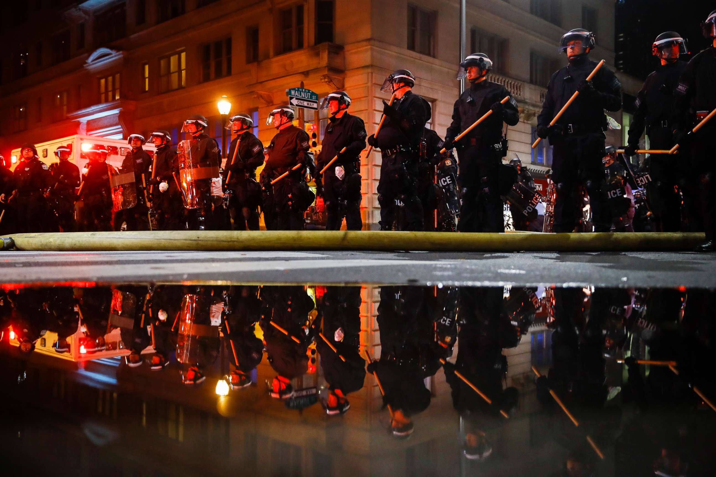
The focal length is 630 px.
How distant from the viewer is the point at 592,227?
11.0 meters

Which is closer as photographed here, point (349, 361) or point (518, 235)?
point (349, 361)

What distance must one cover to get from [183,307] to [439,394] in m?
1.32

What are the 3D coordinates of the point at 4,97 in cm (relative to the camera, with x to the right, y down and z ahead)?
(-1842, -732, 3300)

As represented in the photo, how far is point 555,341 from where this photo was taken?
151 cm

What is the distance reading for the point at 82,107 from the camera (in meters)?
27.9

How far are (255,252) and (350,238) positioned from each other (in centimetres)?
86

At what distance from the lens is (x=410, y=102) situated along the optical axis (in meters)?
8.04

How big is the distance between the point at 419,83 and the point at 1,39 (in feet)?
83.7

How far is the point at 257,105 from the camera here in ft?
65.6

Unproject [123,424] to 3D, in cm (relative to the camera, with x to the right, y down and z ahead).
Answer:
(-31, 25, 85)

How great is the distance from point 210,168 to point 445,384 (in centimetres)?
893

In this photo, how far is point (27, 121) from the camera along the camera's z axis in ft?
102

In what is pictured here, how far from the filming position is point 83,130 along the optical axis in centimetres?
2755

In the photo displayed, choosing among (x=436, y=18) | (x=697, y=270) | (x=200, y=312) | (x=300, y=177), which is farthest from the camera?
(x=436, y=18)

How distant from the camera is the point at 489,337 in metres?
1.55

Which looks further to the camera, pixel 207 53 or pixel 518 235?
pixel 207 53

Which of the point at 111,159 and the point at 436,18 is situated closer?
the point at 111,159

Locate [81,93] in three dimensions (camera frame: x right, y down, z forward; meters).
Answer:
(-12.22, -6.42, 28.05)

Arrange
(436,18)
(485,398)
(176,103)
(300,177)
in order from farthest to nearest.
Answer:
(176,103), (436,18), (300,177), (485,398)

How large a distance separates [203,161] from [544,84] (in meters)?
17.8

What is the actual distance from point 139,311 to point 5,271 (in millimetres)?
1882

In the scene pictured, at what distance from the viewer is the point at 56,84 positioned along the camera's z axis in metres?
29.2
